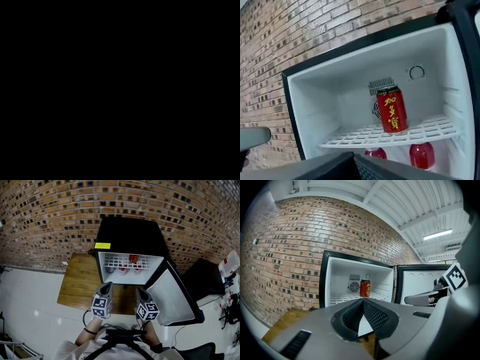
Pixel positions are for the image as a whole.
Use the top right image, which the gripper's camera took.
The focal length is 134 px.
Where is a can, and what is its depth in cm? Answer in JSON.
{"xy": [391, 110], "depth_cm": 30.0}
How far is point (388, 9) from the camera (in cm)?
60.4
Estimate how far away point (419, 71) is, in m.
0.387
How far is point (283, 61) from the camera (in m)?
0.908
